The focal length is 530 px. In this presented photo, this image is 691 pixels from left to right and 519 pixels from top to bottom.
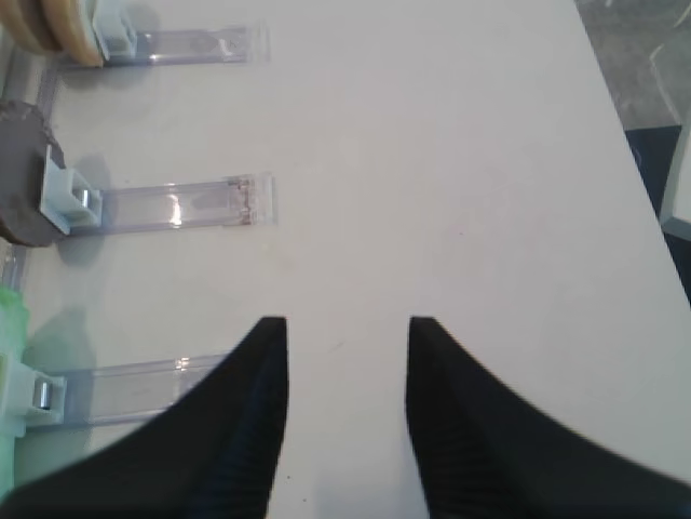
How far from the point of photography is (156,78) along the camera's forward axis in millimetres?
419

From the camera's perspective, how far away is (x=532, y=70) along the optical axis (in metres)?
0.44

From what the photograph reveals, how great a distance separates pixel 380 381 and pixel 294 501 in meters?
0.08

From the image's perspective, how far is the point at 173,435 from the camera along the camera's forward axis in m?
0.07

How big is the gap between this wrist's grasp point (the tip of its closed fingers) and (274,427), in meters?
0.03

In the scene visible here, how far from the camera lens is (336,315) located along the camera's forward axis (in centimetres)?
34.2

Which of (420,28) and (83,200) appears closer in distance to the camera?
(83,200)

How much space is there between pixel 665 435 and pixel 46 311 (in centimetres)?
38.7

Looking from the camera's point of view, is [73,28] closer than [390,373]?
No

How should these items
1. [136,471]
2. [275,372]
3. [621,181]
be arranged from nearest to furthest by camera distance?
[136,471], [275,372], [621,181]

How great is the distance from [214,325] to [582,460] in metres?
0.30

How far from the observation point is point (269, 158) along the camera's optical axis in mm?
392

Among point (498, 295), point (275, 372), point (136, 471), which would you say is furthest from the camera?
point (498, 295)

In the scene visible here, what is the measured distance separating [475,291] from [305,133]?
173 millimetres

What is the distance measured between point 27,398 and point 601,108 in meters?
0.44

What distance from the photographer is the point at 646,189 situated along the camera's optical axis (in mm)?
392

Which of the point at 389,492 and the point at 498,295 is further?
the point at 498,295

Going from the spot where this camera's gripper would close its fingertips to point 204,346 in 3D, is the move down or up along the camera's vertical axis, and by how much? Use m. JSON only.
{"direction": "down", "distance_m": 0.040}

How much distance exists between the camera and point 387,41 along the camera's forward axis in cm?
44.6

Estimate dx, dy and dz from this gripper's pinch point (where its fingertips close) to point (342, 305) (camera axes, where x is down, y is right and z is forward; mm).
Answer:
(16, -3, 223)

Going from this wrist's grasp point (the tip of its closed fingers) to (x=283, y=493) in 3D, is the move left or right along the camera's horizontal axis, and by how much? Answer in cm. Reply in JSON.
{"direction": "left", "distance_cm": 3.6}

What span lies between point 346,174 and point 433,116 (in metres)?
0.09

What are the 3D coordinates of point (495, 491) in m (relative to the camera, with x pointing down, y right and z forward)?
(0.028, 0.017, 0.060)

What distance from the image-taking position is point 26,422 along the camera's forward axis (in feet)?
0.96

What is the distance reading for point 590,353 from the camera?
33.7 cm

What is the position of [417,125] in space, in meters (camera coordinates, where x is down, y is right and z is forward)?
(-0.091, 0.053, 0.409)

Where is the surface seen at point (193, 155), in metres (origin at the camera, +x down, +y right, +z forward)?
(-0.065, -0.114, 0.390)
